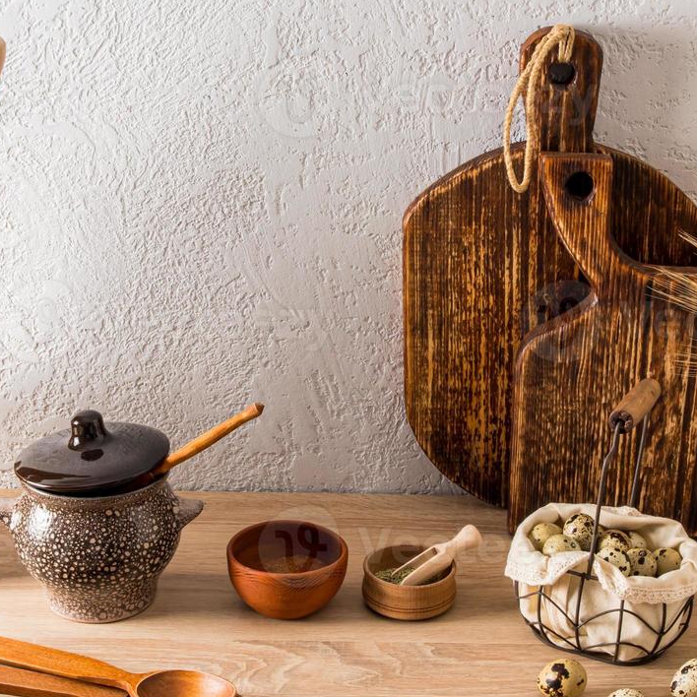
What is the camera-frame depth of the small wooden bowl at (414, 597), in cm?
80.4
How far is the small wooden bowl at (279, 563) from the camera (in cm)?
82.6
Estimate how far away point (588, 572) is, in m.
0.739
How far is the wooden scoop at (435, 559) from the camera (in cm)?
82.8
